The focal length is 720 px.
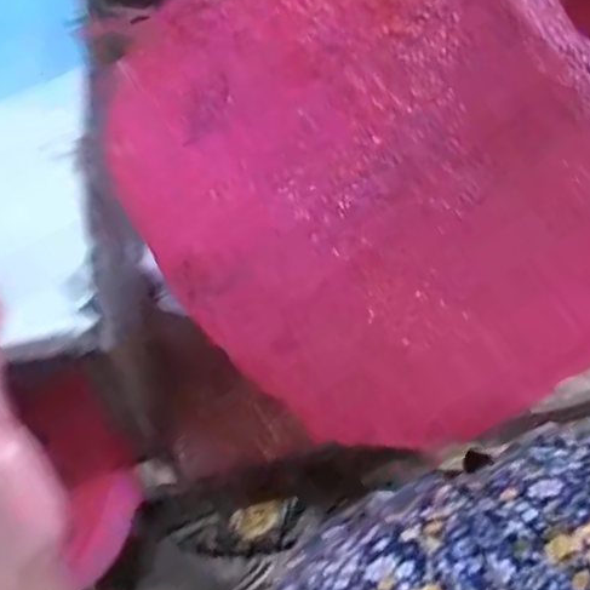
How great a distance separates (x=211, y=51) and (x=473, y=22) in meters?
0.151

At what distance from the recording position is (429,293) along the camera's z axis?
0.421m

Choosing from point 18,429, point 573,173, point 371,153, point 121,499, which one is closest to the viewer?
point 18,429

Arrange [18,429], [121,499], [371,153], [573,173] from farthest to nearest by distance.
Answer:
[121,499], [371,153], [573,173], [18,429]

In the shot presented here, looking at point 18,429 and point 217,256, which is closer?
point 18,429

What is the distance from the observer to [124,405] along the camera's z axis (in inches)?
24.57

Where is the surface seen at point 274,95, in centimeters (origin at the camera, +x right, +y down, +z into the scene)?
(-1.1, -11.9, 41.1)

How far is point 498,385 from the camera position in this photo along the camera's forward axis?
0.412 metres

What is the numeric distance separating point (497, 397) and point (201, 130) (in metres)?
0.230

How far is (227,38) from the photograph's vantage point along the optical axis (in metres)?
0.400

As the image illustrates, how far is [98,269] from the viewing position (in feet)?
1.513

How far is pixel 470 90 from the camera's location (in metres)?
0.391

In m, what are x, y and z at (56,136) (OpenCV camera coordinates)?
(-0.179, -0.125, 0.552)

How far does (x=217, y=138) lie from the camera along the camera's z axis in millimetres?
421

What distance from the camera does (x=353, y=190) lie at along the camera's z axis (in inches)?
16.58

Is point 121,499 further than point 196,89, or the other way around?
point 121,499

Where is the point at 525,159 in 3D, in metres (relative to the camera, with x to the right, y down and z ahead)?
(0.129, -0.078, 0.386)

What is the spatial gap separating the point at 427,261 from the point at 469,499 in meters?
0.130

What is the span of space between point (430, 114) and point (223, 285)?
159 mm

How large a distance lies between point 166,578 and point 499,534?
1.106 m

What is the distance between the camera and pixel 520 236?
0.394 metres

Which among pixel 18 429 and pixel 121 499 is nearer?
pixel 18 429

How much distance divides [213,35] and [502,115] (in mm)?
171
